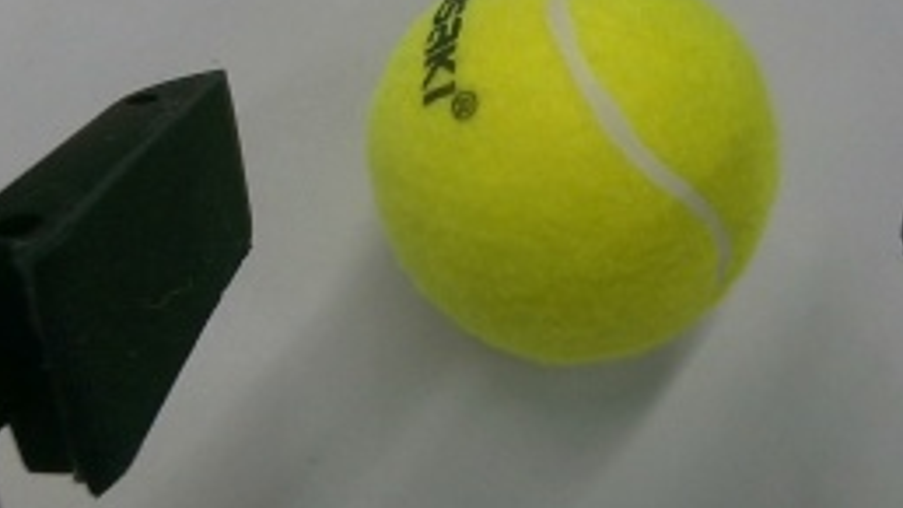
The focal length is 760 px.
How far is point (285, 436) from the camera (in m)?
0.136
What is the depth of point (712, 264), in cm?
10.5
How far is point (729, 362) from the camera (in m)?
0.152
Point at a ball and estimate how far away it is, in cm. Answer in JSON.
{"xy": [572, 159], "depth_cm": 9.5}
